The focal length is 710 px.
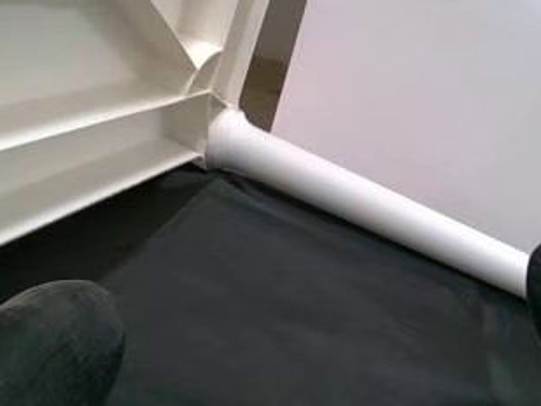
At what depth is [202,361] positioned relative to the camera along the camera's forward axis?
357 millimetres

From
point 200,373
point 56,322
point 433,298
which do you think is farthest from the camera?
point 433,298

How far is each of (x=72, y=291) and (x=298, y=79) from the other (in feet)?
1.612

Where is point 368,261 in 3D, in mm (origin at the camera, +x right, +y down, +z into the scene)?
(72, 43, 526)

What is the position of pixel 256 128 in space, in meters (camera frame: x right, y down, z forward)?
(-0.011, -0.056, 0.537)

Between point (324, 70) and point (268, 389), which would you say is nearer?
point (268, 389)

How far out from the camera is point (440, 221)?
1.761 ft

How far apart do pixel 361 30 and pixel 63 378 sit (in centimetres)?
50.0

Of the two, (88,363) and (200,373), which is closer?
(88,363)

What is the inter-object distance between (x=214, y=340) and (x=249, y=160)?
0.184 m

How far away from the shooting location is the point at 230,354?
1.212ft

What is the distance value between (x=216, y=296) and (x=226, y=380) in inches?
2.88

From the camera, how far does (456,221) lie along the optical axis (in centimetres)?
54.2

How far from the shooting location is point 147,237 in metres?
0.435

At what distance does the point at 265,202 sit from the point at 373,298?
0.389ft

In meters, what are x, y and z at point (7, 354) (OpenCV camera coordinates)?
(-0.028, 0.016, 0.074)

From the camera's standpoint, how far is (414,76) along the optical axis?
0.560m

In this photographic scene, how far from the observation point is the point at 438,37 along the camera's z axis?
0.543 meters

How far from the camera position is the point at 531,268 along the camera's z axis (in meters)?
0.104

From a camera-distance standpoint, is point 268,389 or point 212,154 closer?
point 268,389

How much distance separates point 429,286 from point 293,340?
162mm

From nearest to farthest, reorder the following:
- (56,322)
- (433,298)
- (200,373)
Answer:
(56,322), (200,373), (433,298)

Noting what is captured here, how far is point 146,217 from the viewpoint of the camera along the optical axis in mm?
453
